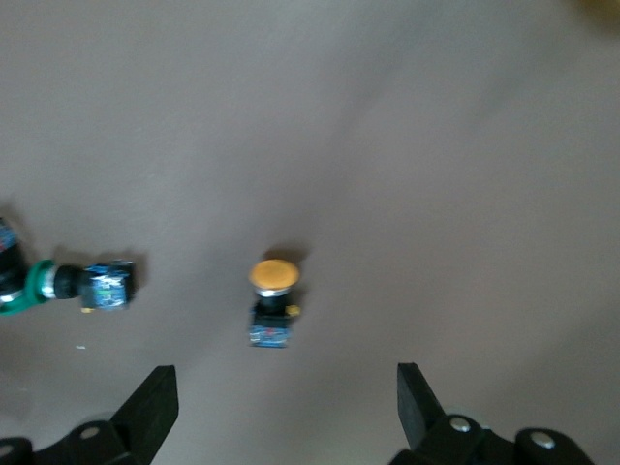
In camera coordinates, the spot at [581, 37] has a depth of 26.6 cm.
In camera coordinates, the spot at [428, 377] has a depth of 40.4 cm.
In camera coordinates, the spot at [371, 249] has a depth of 33.6 cm.
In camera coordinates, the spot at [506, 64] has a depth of 27.3 cm.
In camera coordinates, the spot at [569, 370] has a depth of 40.3 cm.
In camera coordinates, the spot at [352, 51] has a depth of 26.8 cm.
